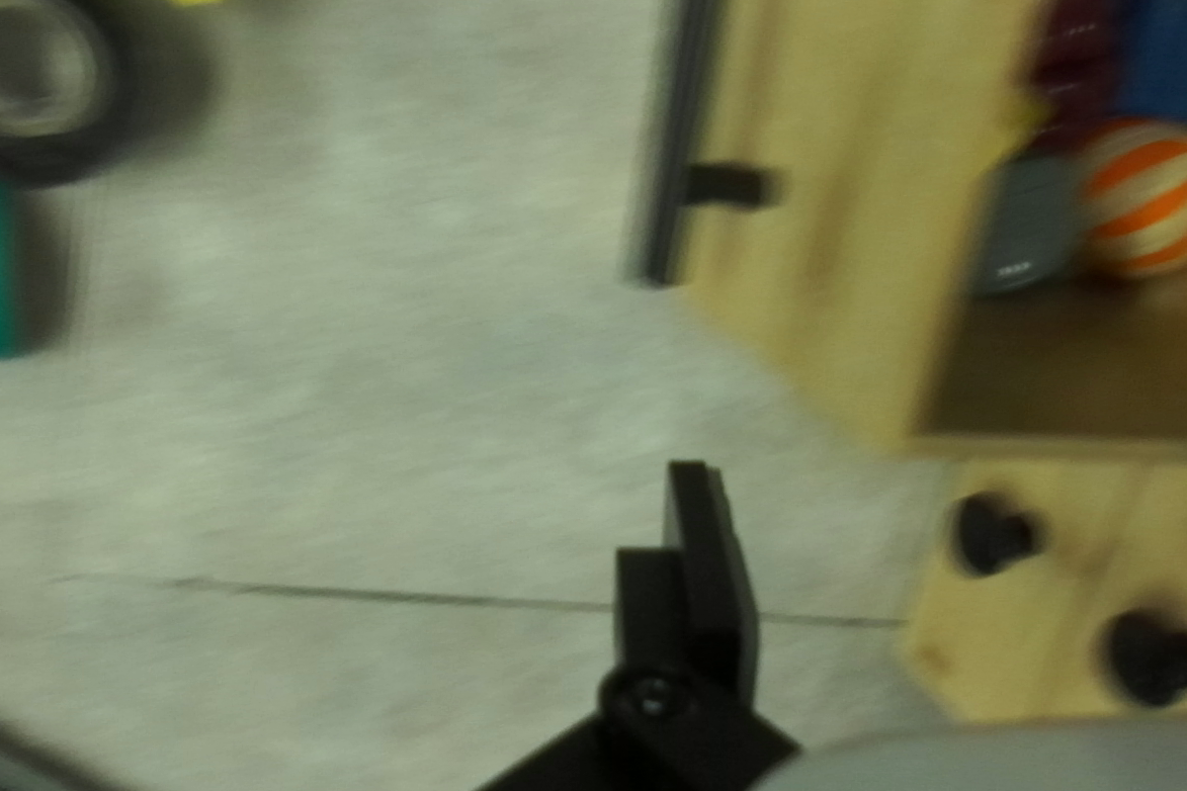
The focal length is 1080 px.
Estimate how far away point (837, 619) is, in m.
0.46
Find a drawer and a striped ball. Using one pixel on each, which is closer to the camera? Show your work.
Drawer: pixel (824, 169), depth ≈ 24.5 cm
Striped ball: pixel (1154, 198), depth ≈ 32.8 cm
Depths: 24.5 < 32.8
Closer to the camera: drawer
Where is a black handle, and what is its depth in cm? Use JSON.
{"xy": [671, 126], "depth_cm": 25.2}
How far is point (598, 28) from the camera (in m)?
0.31
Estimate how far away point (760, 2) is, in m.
0.26
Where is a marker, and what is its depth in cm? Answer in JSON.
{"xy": [3, 775], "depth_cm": 34.9}
